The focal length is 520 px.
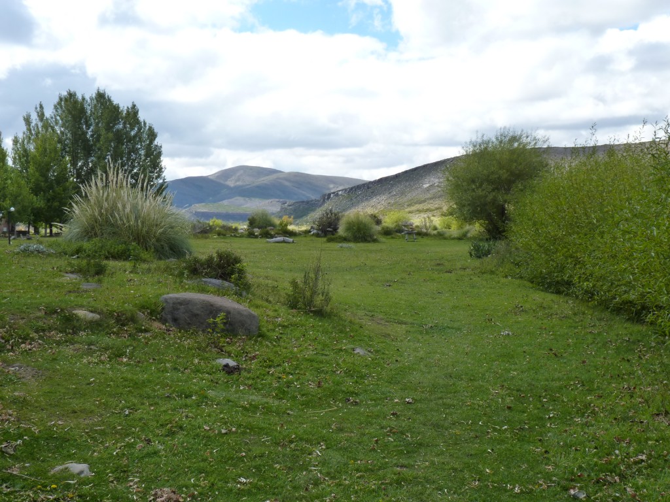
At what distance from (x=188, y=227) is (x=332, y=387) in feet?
39.3

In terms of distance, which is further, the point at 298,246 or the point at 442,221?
the point at 442,221

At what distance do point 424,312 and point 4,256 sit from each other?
39.2ft

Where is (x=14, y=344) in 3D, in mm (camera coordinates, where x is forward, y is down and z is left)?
(7680, 1386, 4762)

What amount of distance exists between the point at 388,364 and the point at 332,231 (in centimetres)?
3477

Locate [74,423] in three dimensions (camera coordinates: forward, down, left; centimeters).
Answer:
(581, 195, 293)

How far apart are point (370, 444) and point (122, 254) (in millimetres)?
11825

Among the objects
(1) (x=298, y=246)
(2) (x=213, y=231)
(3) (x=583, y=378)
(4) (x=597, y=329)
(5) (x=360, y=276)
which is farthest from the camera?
(2) (x=213, y=231)

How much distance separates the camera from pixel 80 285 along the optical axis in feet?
36.8

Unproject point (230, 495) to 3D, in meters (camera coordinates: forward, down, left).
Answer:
(4.95, 2.35, 1.00)

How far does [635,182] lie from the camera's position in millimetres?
13117

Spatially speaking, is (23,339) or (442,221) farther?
(442,221)

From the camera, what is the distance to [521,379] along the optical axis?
30.1 ft

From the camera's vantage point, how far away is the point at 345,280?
20.0 m

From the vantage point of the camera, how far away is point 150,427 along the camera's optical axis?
6059 millimetres

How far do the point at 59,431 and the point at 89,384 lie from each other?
52.2 inches

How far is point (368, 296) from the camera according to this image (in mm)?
16609

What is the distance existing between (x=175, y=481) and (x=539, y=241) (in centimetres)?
1532

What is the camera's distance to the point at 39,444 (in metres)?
5.28

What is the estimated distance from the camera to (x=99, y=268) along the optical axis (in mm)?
12945

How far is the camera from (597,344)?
447 inches

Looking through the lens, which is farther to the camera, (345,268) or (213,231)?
(213,231)

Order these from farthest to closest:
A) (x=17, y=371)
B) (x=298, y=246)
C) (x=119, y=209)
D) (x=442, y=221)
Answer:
(x=442, y=221) → (x=298, y=246) → (x=119, y=209) → (x=17, y=371)
